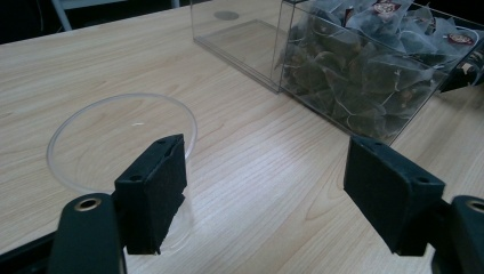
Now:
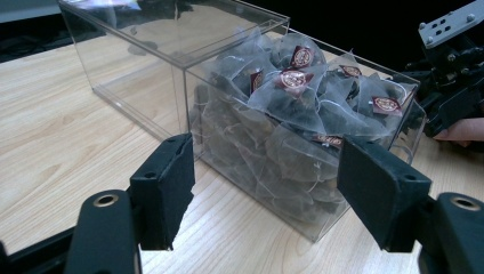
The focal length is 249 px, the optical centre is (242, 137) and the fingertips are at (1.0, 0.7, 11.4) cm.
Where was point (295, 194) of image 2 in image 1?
[370, 108]
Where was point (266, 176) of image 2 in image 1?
[345, 97]
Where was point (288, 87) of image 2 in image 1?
[380, 13]
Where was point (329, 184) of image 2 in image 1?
[402, 95]
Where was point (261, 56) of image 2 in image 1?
[350, 1]
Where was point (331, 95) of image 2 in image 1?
[411, 28]
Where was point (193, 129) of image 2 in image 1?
[284, 63]
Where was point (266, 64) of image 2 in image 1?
[357, 4]
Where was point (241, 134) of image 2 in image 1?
[329, 61]
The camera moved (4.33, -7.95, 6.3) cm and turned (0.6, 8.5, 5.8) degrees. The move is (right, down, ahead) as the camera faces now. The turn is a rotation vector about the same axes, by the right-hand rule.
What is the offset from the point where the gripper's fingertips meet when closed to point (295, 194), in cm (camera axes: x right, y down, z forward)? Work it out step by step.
In image 1: (370, 108)
Lens distortion: small
With the camera's turn undone = (370, 108) rotated by (-0.6, -8.5, -5.8) degrees = (323, 102)
Shift in y = 102 - 194 = -92 px
Pixels from centre = 102 - 137 = -35 px
Depth = (focal length × move down - pixels from centre × move ahead) / shift = (249 × (-7.95) - (-35) × 6.3) / (-92) = (-1979.55 - (-220.5)) / (-92) = -1759.05 / (-92) = 19.1 cm
Right of the camera = (x - centre x) × depth / focal length = (295 - 242) × 19.1 / 249 = 4.1 cm
Down from the camera = (y - centre y) × depth / focal length = (194 - 137) × 19.1 / 249 = 4.4 cm
Offset = (right, down, depth) - fingertips = (4.1, 4.4, 19.1) - (1.0, 0.7, 11.4) = (3.1, 3.7, 7.7) cm
Would the fingertips close on that exact spot? no
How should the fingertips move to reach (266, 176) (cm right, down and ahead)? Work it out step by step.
In image 1: (345, 97)
Lens distortion: small
With the camera's turn undone = (345, 97) rotated by (-0.6, -8.5, -5.8) degrees = (300, 94)
Shift in y = 94 - 176 = -82 px
Pixels from centre = 94 - 137 = -43 px
Depth = (focal length × move down - pixels from centre × move ahead) / shift = (249 × (-7.95) - (-43) × 6.3) / (-82) = (-1979.55 - (-270.9)) / (-82) = -1708.65 / (-82) = 20.8 cm
Right of the camera = (x - centre x) × depth / focal length = (266 - 242) × 20.8 / 249 = 2.0 cm
Down from the camera = (y - centre y) × depth / focal length = (176 - 137) × 20.8 / 249 = 3.3 cm
Offset = (right, down, depth) - fingertips = (2.0, 3.3, 20.8) - (1.0, 0.7, 11.4) = (1.0, 2.6, 9.4) cm
Would the fingertips close on that exact spot? no
